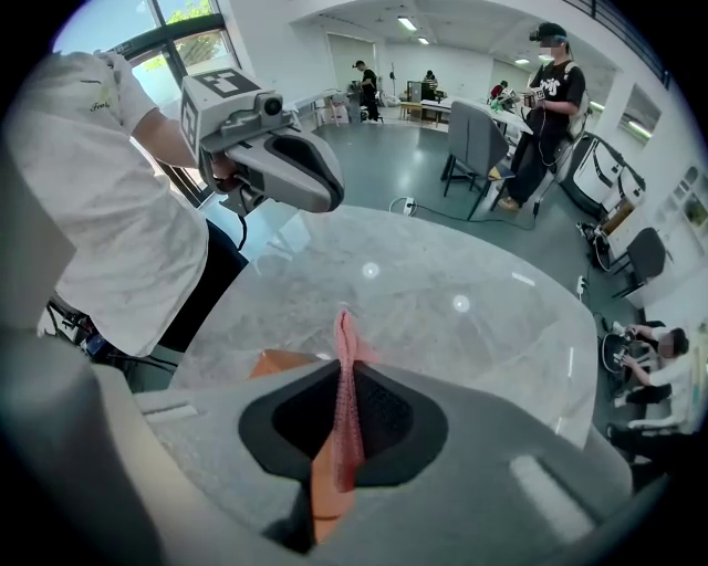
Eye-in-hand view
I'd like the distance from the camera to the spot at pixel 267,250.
28.3 centimetres.
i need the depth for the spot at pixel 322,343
19.8 centimetres.
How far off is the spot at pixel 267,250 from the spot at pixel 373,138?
289.9 centimetres.
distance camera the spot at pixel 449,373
16.0 centimetres.
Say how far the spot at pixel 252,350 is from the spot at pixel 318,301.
11.7 centimetres.
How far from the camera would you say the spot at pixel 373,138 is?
215.0 centimetres.
